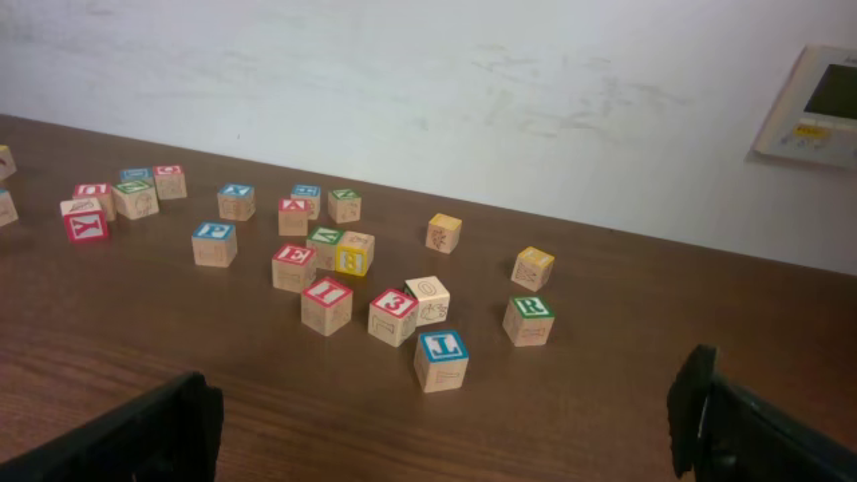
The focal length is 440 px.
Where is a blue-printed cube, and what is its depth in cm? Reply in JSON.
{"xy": [216, 238], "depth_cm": 39.6}
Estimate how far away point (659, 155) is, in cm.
56.3
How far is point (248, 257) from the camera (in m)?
0.432
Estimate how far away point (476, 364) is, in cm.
34.8
